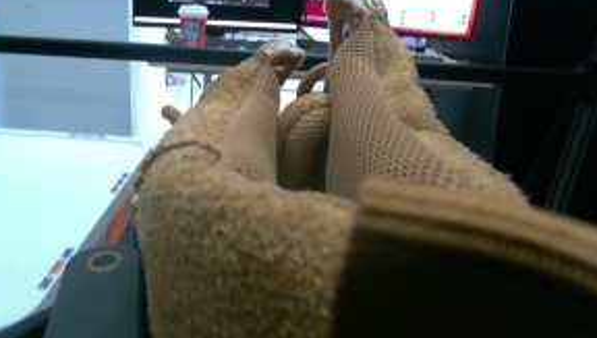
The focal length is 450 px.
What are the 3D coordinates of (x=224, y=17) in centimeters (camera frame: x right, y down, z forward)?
(-26.7, -54.5, 158.7)

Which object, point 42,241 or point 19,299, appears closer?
point 19,299

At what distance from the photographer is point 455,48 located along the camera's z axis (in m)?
1.600

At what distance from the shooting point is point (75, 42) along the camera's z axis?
3.347 ft

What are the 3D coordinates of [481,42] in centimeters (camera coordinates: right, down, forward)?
(58.4, -40.9, 151.0)

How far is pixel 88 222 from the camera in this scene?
0.264 m

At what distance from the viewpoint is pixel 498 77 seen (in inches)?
43.24

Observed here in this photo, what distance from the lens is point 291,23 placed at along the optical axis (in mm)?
1655

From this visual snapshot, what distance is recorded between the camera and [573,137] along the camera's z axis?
1177 millimetres

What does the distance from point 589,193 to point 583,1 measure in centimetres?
48.0

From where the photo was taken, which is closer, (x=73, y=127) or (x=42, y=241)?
(x=42, y=241)

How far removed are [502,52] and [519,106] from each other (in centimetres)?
16.5

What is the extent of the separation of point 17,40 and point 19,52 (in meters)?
0.029

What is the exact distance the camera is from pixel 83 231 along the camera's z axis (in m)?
0.254

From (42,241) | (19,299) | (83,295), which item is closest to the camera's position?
(83,295)

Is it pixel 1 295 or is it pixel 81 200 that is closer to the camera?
pixel 1 295

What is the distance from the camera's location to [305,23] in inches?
65.47

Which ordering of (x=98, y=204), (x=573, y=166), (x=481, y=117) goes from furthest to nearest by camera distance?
(x=481, y=117) > (x=573, y=166) > (x=98, y=204)

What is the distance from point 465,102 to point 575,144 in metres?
0.530

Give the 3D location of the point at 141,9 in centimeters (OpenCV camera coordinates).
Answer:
(-54.7, -55.8, 150.6)

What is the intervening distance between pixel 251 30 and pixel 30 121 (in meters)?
0.904

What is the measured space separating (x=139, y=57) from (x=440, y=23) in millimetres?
1016

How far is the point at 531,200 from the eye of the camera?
1416 millimetres
